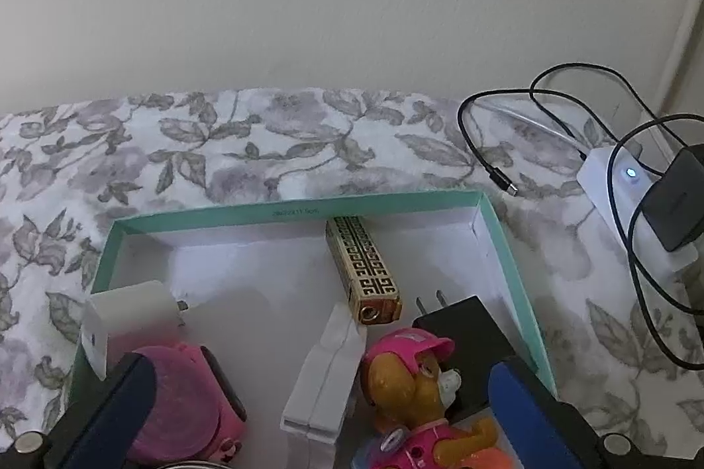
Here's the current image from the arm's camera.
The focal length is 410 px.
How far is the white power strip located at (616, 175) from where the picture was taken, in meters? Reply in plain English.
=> The depth of the white power strip located at (616, 175) is 0.239 m.
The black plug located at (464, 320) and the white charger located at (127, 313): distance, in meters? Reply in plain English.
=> The segment joining the black plug located at (464, 320) and the white charger located at (127, 313) has a length of 0.157 m.
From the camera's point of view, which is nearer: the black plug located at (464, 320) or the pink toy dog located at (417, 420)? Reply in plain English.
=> In the depth comparison of the black plug located at (464, 320) and the pink toy dog located at (417, 420), the closer one is the pink toy dog.
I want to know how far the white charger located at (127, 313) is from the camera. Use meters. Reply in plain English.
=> The estimated depth of the white charger located at (127, 313) from the camera is 0.169 m.
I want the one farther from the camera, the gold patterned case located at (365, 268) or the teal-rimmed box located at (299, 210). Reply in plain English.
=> In this photo, of the gold patterned case located at (365, 268) and the teal-rimmed box located at (299, 210), the more distant one is the teal-rimmed box.
